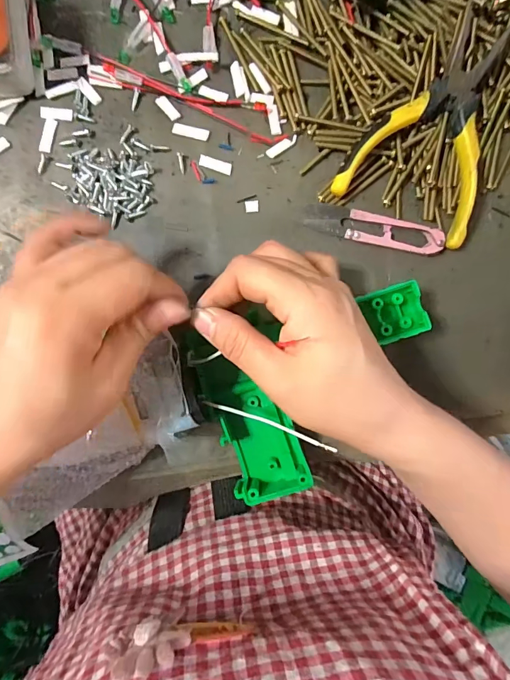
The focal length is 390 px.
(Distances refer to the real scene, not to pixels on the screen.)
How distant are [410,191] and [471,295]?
0.288 feet

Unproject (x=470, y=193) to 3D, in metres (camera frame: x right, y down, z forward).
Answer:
(0.146, -0.099, 0.265)

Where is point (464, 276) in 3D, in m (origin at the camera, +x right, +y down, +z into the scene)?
(0.152, -0.046, 0.284)

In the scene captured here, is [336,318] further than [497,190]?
No

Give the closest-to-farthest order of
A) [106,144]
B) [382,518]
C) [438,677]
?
1. [438,677]
2. [106,144]
3. [382,518]

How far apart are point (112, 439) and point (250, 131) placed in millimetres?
230

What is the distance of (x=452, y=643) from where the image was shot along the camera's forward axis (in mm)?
183

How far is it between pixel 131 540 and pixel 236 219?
0.264 metres

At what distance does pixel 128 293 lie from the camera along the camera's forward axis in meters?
0.167

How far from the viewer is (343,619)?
0.195 metres

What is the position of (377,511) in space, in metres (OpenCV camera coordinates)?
(0.115, 0.159, 0.368)

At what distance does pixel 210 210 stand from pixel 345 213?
3.75 inches

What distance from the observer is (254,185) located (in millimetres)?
279

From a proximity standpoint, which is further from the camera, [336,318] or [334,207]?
[334,207]

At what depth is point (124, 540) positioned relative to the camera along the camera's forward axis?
32.3 cm

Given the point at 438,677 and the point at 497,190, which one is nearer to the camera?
the point at 438,677

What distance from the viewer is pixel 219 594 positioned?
0.229 meters

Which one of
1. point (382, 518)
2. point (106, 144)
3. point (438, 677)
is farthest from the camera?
point (382, 518)

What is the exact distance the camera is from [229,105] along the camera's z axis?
27.7 centimetres

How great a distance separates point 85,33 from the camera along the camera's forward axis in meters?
0.272

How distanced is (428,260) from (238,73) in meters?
0.190

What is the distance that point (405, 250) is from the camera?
27.9cm

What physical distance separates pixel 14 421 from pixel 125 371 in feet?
0.156
